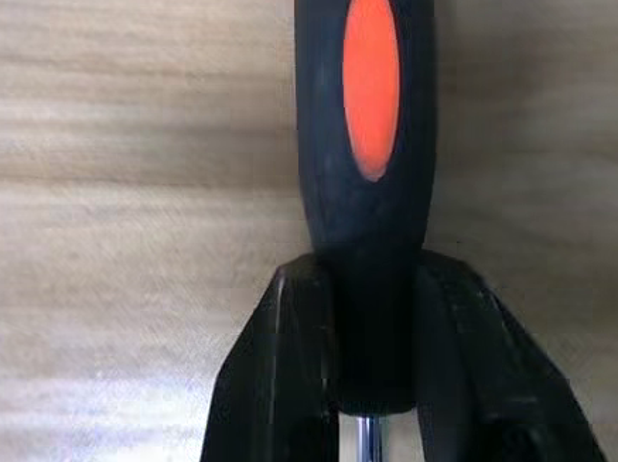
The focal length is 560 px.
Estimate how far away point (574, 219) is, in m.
0.11
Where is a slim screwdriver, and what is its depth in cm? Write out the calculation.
Pixel: (364, 122)
Edges: (306, 221), (425, 218)
Size in the image = √((425 − 306)² + (221 − 218)²) = 119 px
True size ≈ 2.0 cm
Depth = focal length × true size / size in the image = 560 × 2.0 / 119 = 9.4 cm
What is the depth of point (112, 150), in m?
0.11
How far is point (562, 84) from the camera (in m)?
0.11
